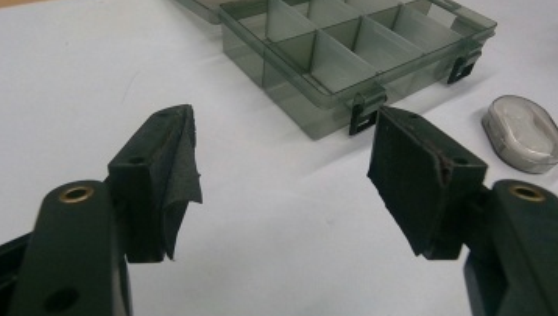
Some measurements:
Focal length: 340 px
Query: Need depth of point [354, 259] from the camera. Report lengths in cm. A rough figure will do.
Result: 18 cm.
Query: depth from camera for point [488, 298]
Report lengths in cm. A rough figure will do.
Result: 7 cm.
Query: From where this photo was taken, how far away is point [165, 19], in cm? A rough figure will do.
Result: 32 cm.
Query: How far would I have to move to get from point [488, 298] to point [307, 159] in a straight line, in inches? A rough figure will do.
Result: 6 in.
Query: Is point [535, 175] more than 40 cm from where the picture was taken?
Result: Nope.
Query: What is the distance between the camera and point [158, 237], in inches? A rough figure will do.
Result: 3 in.
